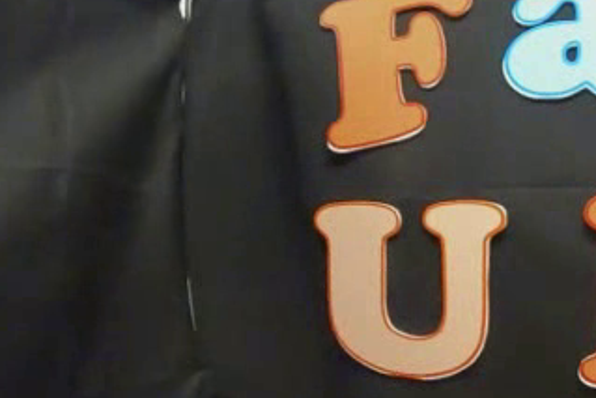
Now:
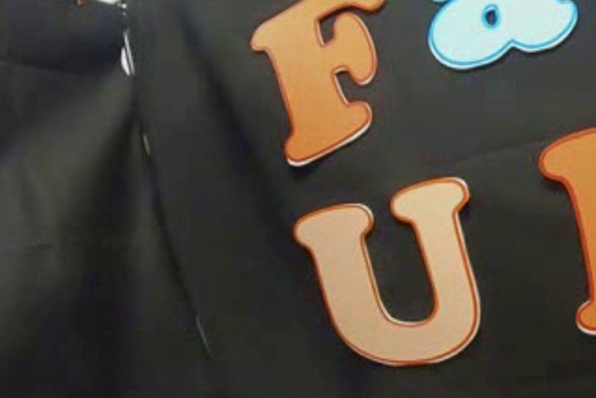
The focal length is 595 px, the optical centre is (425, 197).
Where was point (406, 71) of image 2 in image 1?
[472, 85]
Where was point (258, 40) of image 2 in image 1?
[328, 17]
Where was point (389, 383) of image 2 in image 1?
[372, 389]
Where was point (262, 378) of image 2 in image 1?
[240, 354]
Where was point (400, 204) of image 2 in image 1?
[433, 216]
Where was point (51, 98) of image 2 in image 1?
[103, 23]
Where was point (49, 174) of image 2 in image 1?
[81, 102]
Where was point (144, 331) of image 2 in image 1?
[131, 283]
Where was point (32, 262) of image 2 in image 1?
[40, 188]
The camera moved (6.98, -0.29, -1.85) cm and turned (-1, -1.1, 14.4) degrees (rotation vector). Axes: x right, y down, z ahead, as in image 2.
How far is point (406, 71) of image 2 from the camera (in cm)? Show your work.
Match in image 1: (472, 85)
Lens distortion: too large to triangulate
Depth by eye ≈ 92.3 cm
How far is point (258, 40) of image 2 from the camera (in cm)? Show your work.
Match in image 1: (328, 17)
Lens distortion: too large to triangulate
Depth by eye ≈ 105.4 cm
